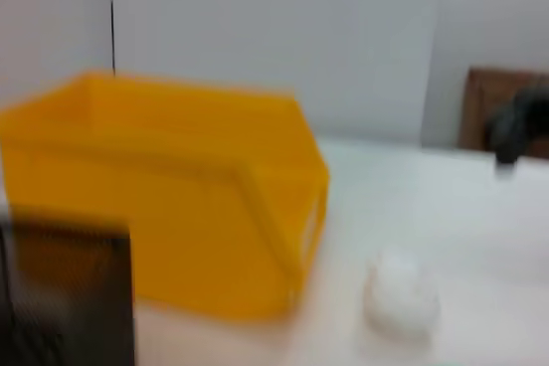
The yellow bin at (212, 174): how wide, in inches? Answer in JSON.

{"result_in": 10.2}

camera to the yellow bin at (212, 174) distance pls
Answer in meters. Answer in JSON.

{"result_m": 0.377}

